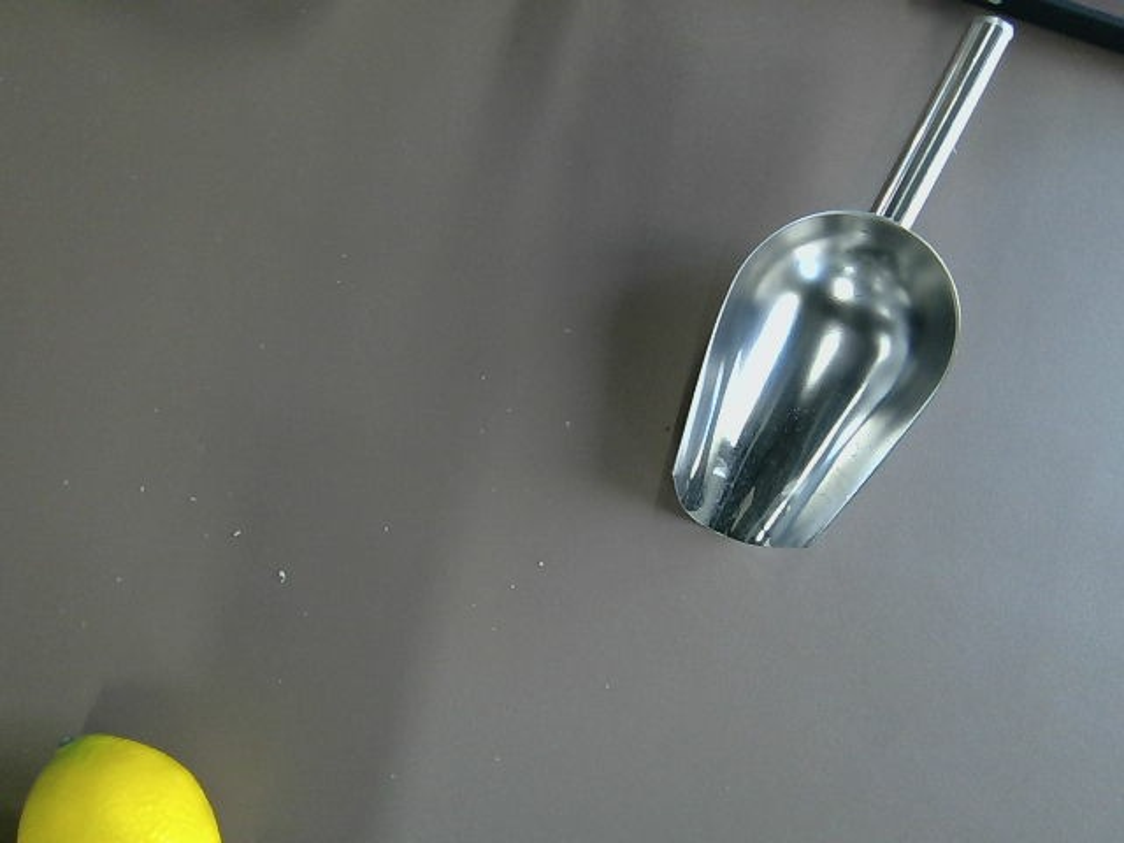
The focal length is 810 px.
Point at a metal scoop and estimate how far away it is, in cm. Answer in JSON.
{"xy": [829, 352], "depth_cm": 35.2}
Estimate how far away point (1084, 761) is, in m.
0.368
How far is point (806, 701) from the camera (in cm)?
36.4
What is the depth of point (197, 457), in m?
0.356
